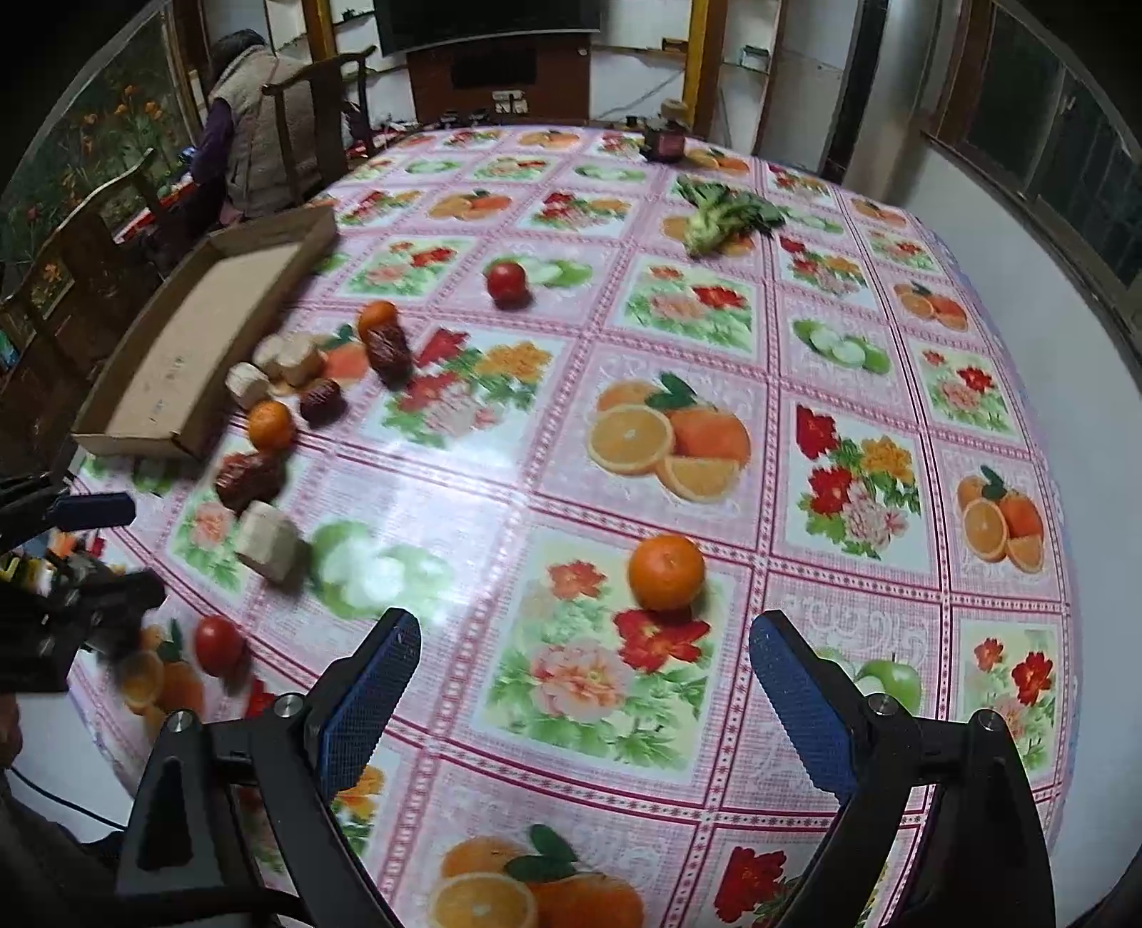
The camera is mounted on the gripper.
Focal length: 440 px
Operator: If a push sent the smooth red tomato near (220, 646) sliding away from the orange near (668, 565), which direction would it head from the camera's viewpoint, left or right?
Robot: Left
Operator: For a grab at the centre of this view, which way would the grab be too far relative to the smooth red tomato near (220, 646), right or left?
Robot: Right
